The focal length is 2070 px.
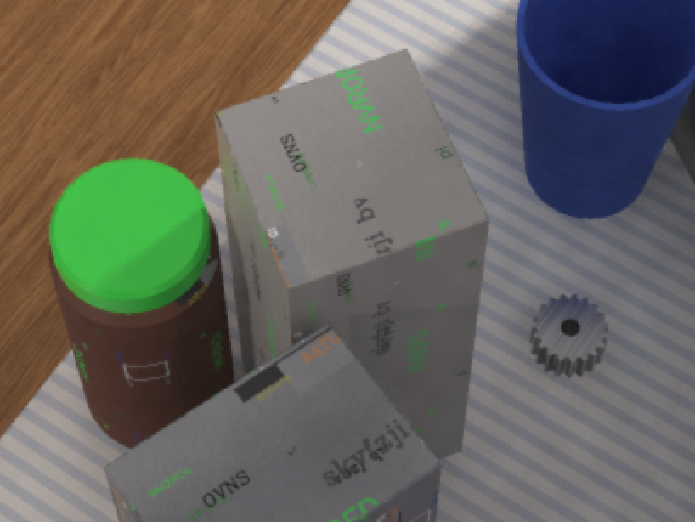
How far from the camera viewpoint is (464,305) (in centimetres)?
73.3

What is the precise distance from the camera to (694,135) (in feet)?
2.948

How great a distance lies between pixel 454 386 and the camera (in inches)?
31.34

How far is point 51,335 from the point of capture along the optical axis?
1.562 m

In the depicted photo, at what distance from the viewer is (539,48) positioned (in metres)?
0.872

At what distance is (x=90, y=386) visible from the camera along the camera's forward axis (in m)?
0.818

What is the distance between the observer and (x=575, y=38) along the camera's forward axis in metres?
0.884

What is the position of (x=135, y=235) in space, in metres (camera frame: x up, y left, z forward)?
(0.009, 0.076, 0.742)

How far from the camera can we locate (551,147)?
2.818 ft

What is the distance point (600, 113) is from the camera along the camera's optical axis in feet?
2.662

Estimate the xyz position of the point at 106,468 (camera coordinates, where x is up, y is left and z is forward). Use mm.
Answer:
(-68, 79, 673)

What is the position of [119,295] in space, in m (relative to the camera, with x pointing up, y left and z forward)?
(-0.012, 0.081, 0.732)
